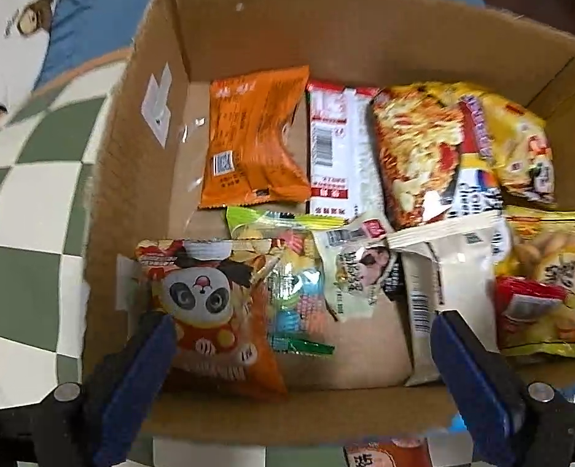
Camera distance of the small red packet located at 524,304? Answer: ~7.7 inches.
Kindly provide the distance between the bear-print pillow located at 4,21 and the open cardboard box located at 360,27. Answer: ~39.6 inches.
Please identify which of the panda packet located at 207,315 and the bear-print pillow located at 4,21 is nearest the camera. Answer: The panda packet.
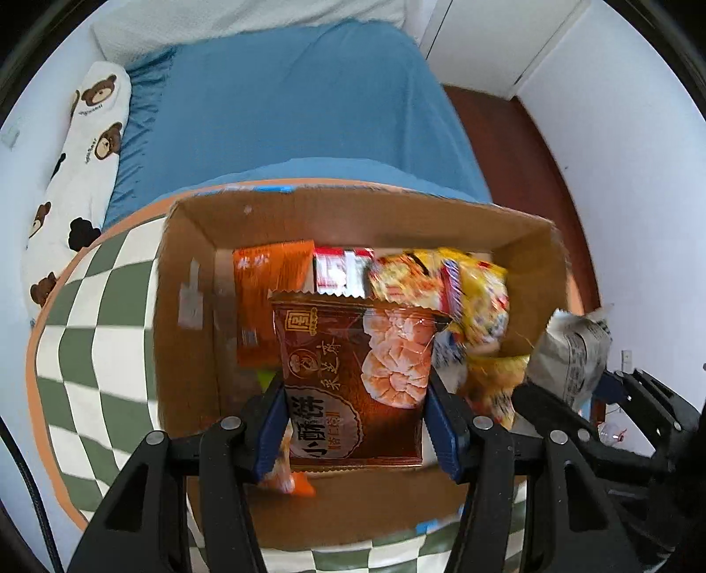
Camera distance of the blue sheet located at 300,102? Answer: ~25.4 inches.
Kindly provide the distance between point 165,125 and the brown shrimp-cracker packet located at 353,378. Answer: ~37.7 inches.
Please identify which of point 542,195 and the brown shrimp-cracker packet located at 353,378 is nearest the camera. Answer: The brown shrimp-cracker packet located at 353,378.
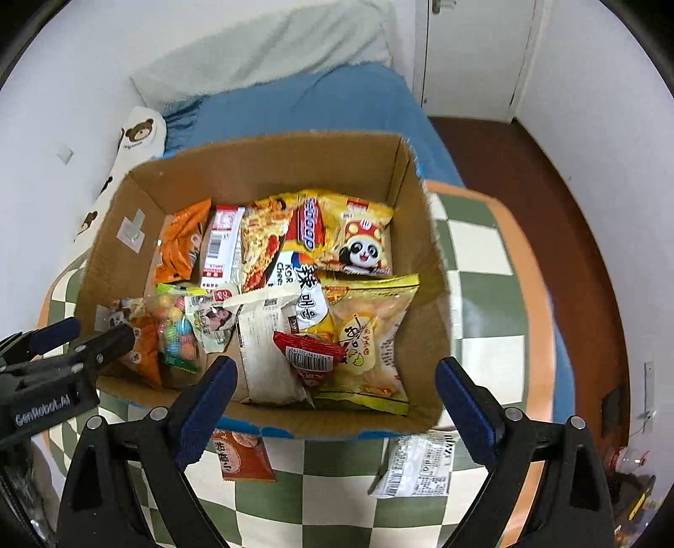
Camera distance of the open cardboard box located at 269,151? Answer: ~9.0 inches.
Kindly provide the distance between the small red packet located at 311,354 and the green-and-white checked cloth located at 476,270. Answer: ~8.0 inches.
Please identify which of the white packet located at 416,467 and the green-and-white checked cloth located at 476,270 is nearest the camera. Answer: The white packet.
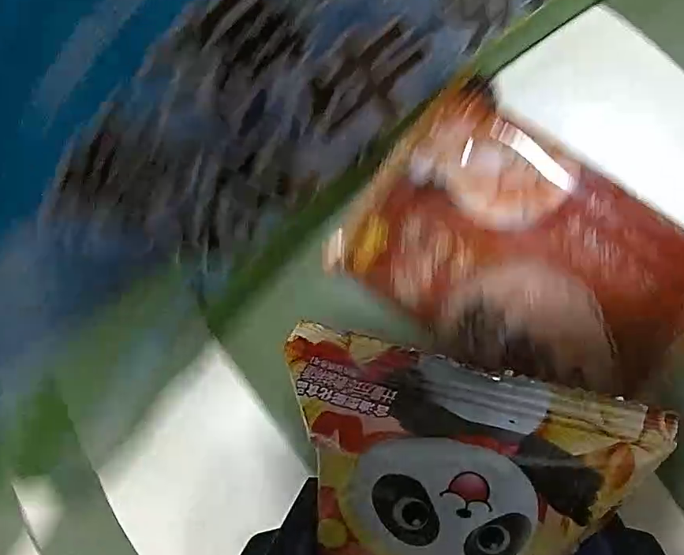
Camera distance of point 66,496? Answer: ~6.1 inches.
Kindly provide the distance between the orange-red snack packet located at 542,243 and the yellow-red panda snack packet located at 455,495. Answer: ~2.3 inches.
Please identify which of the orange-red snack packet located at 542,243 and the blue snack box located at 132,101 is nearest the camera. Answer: The blue snack box.
